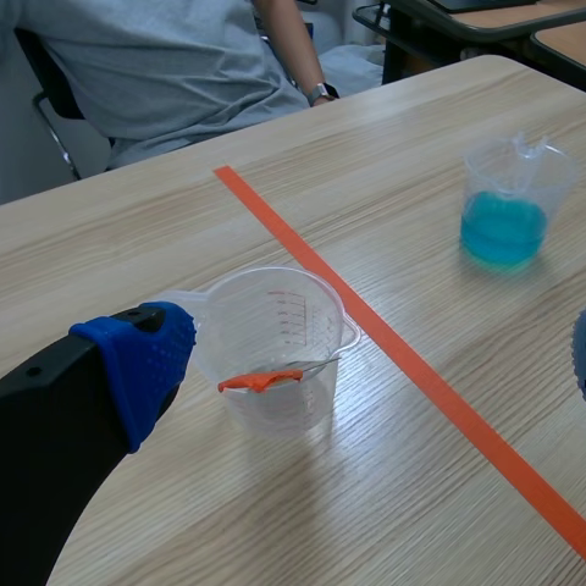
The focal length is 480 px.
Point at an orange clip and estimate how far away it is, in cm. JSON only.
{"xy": [259, 381], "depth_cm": 26.5}
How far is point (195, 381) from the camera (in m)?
0.355
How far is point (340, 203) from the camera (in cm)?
50.3
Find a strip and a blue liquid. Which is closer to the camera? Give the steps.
Strip: at (563, 518), depth ≈ 30.0 cm
Blue liquid: at (503, 231), depth ≈ 41.4 cm
Depths: 30.0 < 41.4
Closer to the camera: strip
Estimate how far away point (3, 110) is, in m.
0.800
